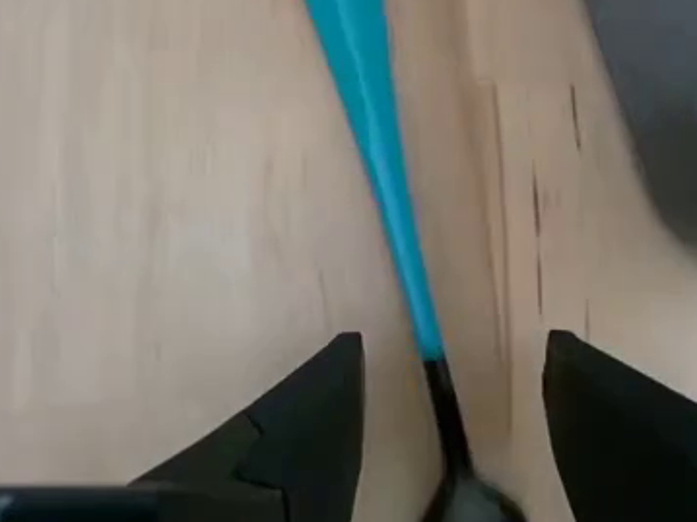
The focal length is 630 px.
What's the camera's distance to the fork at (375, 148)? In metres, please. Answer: About 0.12 metres.
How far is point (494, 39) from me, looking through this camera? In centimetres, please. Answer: About 13 centimetres.
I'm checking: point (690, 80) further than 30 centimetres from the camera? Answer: Nope.
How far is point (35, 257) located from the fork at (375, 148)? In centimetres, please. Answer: About 7 centimetres.
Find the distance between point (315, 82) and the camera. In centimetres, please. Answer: About 13 centimetres.
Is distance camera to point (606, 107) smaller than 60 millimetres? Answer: Nope.
